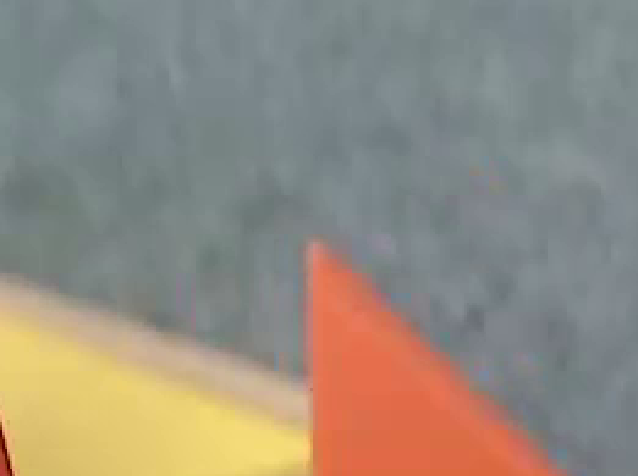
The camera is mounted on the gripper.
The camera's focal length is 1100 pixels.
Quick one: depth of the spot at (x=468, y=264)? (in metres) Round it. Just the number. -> 0.28
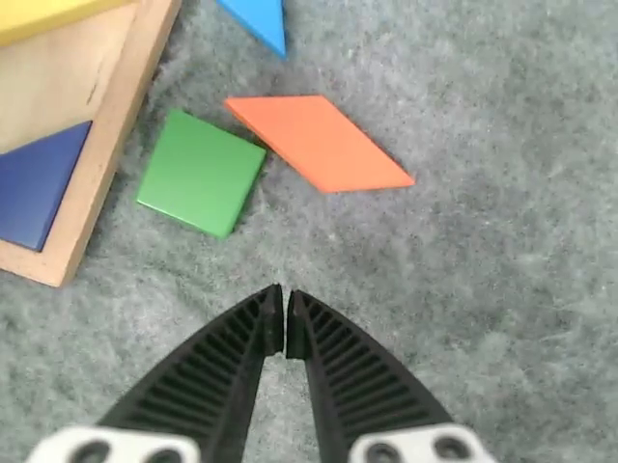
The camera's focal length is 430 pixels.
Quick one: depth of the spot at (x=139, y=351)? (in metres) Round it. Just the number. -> 0.16
